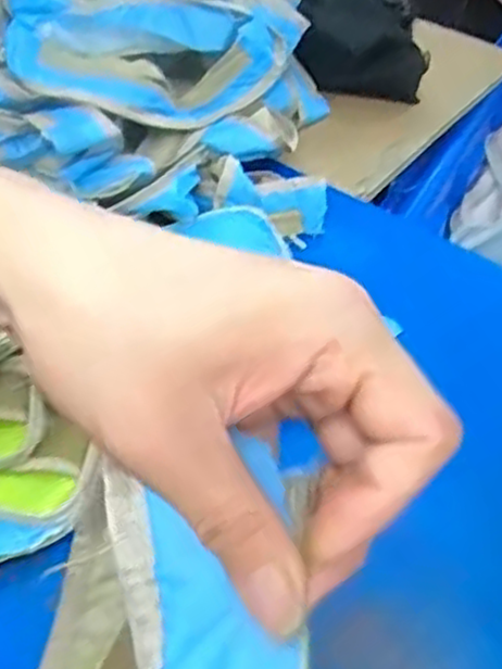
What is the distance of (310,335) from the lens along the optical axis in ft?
0.666

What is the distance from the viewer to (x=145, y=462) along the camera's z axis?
202 millimetres

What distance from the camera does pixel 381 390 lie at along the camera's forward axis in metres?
0.205

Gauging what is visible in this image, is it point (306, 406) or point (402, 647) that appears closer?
point (306, 406)

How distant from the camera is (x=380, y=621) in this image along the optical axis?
48.8 cm

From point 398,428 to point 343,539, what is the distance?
33 mm

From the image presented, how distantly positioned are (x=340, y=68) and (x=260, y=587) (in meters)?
0.770

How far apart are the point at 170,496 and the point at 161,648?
0.159 feet

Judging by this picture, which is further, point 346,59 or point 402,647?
point 346,59

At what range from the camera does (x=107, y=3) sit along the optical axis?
0.661m

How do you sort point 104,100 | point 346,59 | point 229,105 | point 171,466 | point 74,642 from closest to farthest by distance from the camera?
point 171,466, point 74,642, point 104,100, point 229,105, point 346,59

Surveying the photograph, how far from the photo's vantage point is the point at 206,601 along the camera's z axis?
21.8 cm

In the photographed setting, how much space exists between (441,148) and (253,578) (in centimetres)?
78.3

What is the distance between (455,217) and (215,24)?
420 mm

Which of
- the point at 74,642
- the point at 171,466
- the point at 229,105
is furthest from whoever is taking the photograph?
the point at 229,105

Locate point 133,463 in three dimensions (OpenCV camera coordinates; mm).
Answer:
(-30, 33, 202)

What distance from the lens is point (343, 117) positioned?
867 mm

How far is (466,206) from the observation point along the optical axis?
0.978 m

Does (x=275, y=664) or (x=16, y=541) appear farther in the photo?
(x=16, y=541)

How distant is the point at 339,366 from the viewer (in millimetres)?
205

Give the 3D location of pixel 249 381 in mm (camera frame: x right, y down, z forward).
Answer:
(0, 13, 208)

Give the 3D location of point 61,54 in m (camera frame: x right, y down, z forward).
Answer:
(-0.155, -0.229, 0.637)

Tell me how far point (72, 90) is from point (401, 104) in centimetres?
40.1
